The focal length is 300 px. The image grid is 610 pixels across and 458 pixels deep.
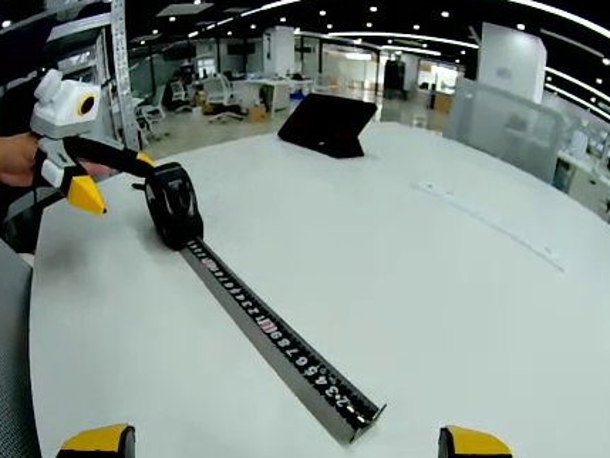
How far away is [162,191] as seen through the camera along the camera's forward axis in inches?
11.34

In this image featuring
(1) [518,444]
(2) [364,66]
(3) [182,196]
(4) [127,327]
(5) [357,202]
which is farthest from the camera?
(2) [364,66]

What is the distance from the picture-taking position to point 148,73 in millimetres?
4595

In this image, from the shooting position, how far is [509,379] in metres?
0.174

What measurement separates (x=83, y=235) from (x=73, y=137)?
0.467 ft

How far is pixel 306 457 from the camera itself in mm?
133

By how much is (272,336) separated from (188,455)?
0.100 metres

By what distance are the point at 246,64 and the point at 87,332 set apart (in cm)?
632.0

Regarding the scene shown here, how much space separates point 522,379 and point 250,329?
22.3 cm

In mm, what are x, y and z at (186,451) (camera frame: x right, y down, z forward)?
(-68, 125, 128)

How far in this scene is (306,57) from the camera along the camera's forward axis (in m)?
5.315

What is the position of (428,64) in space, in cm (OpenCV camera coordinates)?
(244.1, -334.8, 499.1)

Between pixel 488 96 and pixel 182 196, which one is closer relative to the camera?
pixel 182 196

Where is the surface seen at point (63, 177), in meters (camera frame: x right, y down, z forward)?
(-0.225, -0.061, 0.216)

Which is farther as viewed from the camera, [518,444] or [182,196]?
[182,196]

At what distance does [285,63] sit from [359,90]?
4.898ft

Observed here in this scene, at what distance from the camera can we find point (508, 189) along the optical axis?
1.720ft

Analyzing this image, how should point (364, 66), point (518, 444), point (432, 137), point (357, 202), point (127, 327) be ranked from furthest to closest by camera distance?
1. point (364, 66)
2. point (432, 137)
3. point (357, 202)
4. point (127, 327)
5. point (518, 444)

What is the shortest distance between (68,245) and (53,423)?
0.273 m

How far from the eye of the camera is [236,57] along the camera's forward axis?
5269 mm

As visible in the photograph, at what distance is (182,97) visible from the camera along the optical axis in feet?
15.970

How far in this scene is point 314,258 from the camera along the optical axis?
0.292 m

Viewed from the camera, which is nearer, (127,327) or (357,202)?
(127,327)
